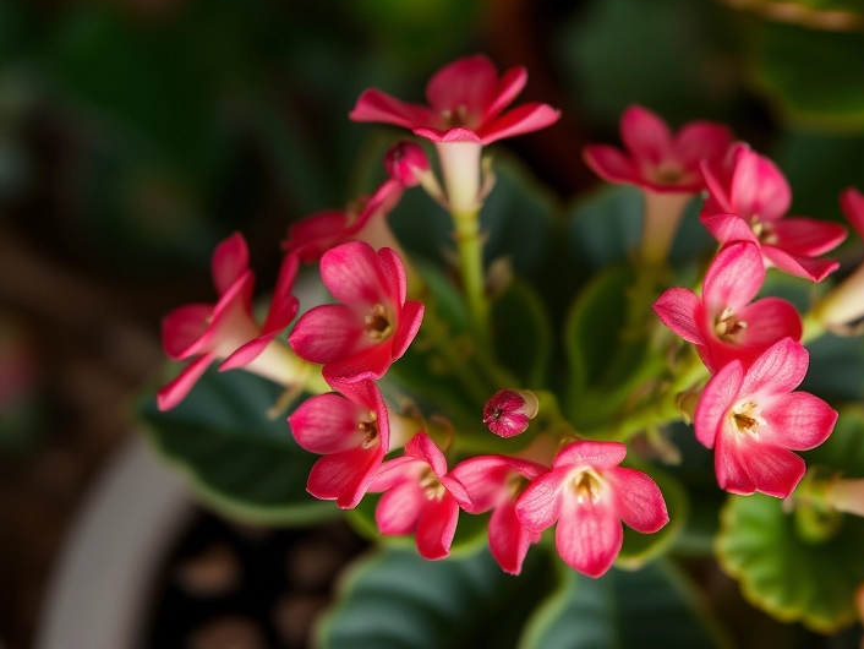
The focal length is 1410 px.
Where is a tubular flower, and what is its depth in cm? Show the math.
Position in the image: (230, 326)
Edge pixels: (159, 407), (291, 258)
Span in pixels = √((291 − 159)² + (407 − 258)²) = 199 px
True span ≈ 1.7 cm
Distance = focal length × true span ÷ span in pixels = 1410 × 1.7 ÷ 199 = 12.0 cm
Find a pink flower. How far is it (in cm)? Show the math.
Position in the image: (461, 105)
Edge pixels: (349, 113), (559, 113)
Span in pixels = 559 − 349 = 210 px
True span ≈ 1.8 cm
Distance = focal length × true span ÷ span in pixels = 1410 × 1.8 ÷ 210 = 12.1 cm
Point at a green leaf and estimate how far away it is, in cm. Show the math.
Position in the image: (431, 603)
Edge pixels: (321, 617), (546, 590)
Span in pixels = √((546 − 321)² + (617 − 590)²) = 227 px
True span ≈ 2.4 cm
Distance = focal length × true span ÷ span in pixels = 1410 × 2.4 ÷ 227 = 14.9 cm
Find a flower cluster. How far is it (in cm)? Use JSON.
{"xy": [554, 452], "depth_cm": 11.8}
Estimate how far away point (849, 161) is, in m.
0.18
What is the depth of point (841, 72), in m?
0.17
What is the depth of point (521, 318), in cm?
14.5
